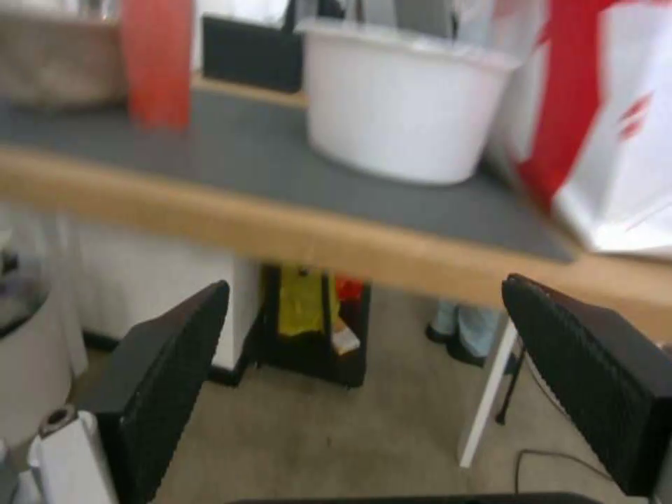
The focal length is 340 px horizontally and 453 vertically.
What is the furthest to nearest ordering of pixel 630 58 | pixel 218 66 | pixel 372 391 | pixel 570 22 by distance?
pixel 372 391 > pixel 218 66 > pixel 570 22 > pixel 630 58

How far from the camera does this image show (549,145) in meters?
0.29

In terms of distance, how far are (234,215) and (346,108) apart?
0.14 meters

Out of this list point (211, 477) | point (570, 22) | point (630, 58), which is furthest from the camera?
point (211, 477)

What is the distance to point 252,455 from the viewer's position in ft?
3.32

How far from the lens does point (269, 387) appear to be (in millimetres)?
1204

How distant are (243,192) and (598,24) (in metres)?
0.27

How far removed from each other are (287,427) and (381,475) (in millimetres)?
317

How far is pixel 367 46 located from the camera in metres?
0.28

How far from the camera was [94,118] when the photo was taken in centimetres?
33.8

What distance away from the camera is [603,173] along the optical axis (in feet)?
0.82

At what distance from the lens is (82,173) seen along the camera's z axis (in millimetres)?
227

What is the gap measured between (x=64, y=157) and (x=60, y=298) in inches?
36.38

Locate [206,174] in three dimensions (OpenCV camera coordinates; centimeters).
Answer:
(-10.1, -4.6, 26.4)

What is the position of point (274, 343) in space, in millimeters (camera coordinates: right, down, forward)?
(-225, 244, 1239)

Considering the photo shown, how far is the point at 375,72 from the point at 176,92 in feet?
0.68

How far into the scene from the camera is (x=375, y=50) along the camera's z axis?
27.6cm

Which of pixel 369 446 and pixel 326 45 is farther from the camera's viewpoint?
pixel 369 446

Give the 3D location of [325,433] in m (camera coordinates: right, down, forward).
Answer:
(-0.037, 0.439, 1.107)

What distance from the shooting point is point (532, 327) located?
0.354 feet

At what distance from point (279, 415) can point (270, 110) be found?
0.83 m

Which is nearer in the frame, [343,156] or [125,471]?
[125,471]

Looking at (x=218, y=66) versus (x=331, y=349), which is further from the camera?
(x=331, y=349)
